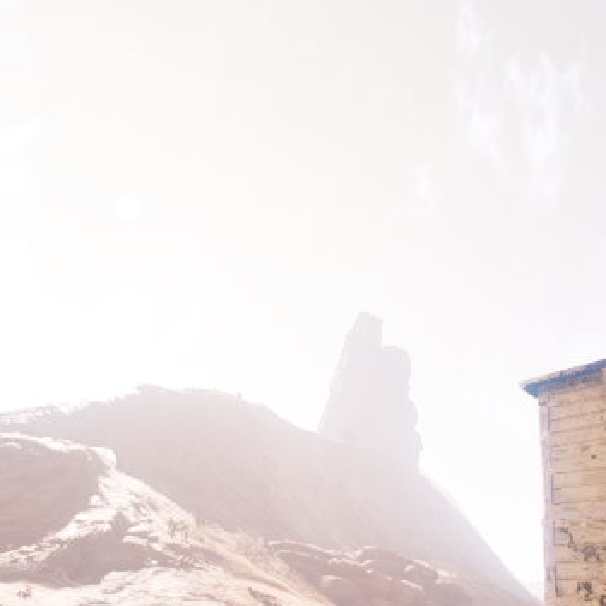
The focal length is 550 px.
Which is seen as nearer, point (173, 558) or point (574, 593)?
point (574, 593)

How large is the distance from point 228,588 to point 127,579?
390cm

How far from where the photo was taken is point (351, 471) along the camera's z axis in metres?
67.7

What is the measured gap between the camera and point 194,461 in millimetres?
41666

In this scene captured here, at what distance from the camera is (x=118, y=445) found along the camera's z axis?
40.2m

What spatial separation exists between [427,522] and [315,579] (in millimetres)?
46776

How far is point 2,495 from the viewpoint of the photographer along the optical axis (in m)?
27.8

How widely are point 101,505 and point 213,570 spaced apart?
7.57 meters

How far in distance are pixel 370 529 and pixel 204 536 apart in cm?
3592

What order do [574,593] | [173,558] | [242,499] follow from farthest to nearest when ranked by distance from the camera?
[242,499], [173,558], [574,593]

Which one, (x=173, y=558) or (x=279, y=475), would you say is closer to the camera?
(x=173, y=558)

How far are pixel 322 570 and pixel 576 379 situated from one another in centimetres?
2700

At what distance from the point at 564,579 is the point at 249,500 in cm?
3616

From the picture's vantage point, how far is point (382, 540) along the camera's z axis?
5973cm

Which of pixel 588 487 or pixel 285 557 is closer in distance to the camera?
pixel 588 487

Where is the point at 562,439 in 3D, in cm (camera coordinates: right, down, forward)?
(401, 209, 817)

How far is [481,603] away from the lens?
47949 mm

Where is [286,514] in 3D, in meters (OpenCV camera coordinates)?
(-1.04, 17.25, 45.39)

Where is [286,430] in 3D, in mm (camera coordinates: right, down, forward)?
(-1502, 14926, 64732)

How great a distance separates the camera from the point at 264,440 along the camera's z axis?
174 feet

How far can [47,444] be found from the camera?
105ft

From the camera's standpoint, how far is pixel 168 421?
4552cm

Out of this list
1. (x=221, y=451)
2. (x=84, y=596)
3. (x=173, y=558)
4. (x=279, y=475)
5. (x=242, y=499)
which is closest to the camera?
(x=84, y=596)
